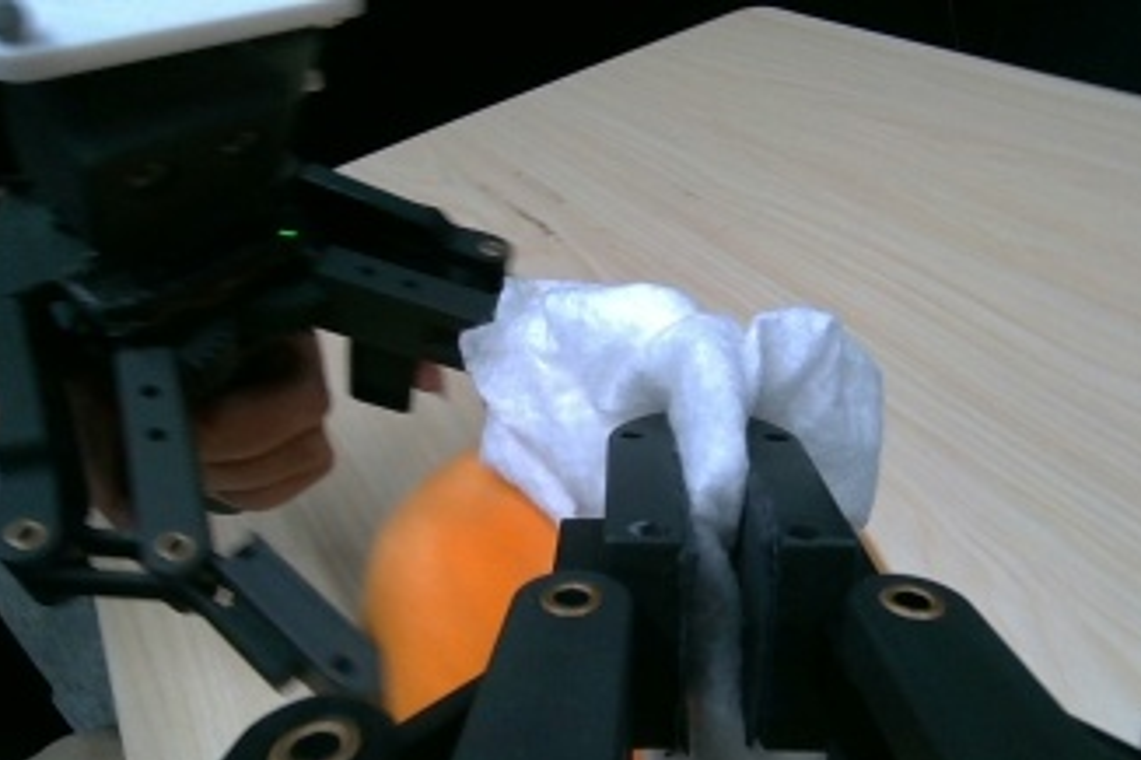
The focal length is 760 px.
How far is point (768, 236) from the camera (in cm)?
39.6
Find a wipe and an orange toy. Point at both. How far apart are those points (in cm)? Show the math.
Wipe: at (596, 355), depth ≈ 12.3 cm
Orange toy: at (467, 541), depth ≈ 13.0 cm
Offset across the image ≈ 3.8 cm
Depth offset = 13.0 - 12.3 = 0.7 cm
Total distance = √(offset across the image² + depth offset²) = √(3.8² + 0.7²) = 3.9 cm
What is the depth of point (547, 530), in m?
0.130
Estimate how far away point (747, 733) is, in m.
0.083
